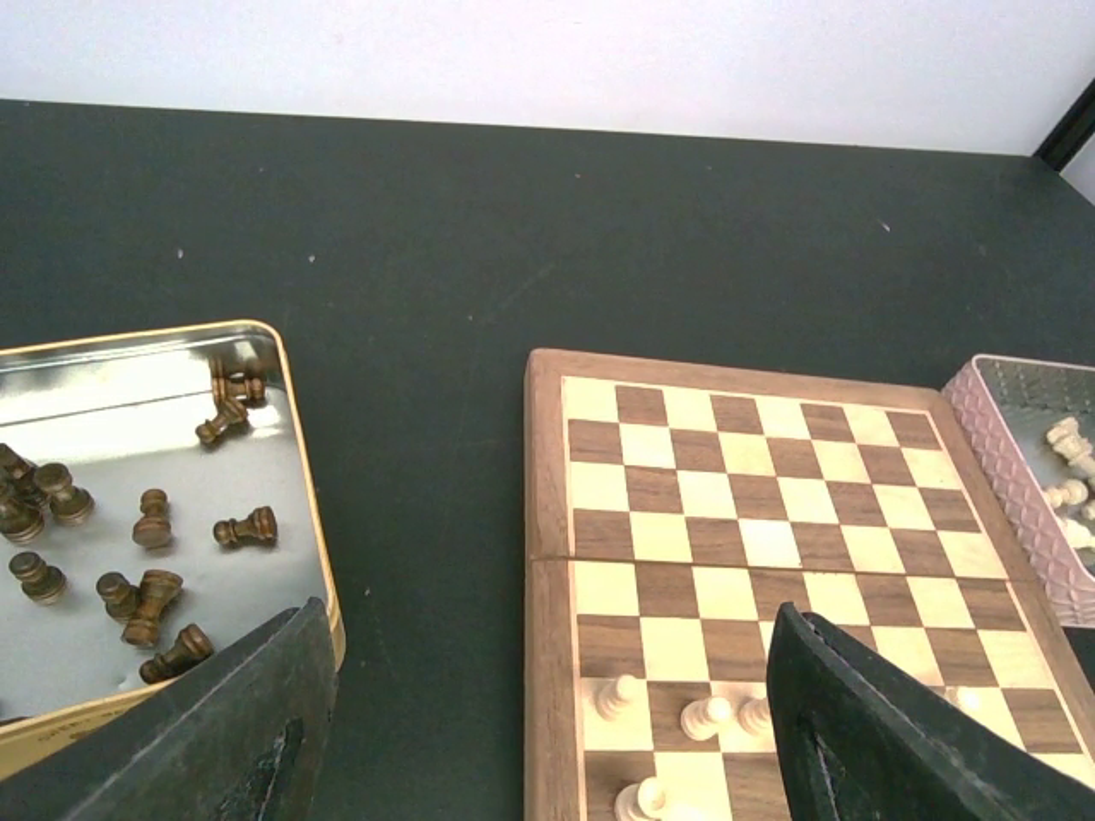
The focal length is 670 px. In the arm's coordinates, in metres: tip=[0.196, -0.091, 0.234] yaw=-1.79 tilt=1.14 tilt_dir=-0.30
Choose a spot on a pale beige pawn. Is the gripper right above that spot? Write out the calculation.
Pale beige pawn: pixel (705, 717)
Spot straight below the gripper: below the picture
Offset right in the picture ≈ 0.097 m
Offset up in the picture ≈ 0.044 m
Picture right, in the arm's axes = (cos(yaw), sin(yaw)) = (cos(-1.79), sin(-1.79)) = (-0.217, -0.976)
Picture up, in the arm's axes = (-sin(yaw), cos(yaw)) = (0.976, -0.217)
Move = offset right * picture right + offset up * picture up = 0.097 * (-0.217, -0.976) + 0.044 * (0.976, -0.217) = (0.022, -0.104) m
Goal = tip + move = (0.196, -0.091) + (0.022, -0.104) = (0.218, -0.195) m
Distance to move = sqrt(0.022^2 + (-0.104)^2) = 0.106 m
Lined up (within 0.02 m)? 0.106 >= 0.02, so no
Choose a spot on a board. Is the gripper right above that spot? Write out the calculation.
Board: pixel (702, 496)
Spot straight below the gripper: below the picture
Offset right in the picture ≈ 0.118 m
Offset up in the picture ≈ 0.167 m
Picture right, in the arm's axes = (cos(yaw), sin(yaw)) = (cos(-1.79), sin(-1.79)) = (-0.217, -0.976)
Picture up, in the arm's axes = (-sin(yaw), cos(yaw)) = (0.976, -0.217)
Move = offset right * picture right + offset up * picture up = 0.118 * (-0.217, -0.976) + 0.167 * (0.976, -0.217) = (0.137, -0.151) m
Goal = tip + move = (0.196, -0.091) + (0.137, -0.151) = (0.333, -0.242) m
Distance to move = sqrt(0.137^2 + (-0.151)^2) = 0.204 m
Lined up (within 0.02 m)? 0.204 >= 0.02, so no
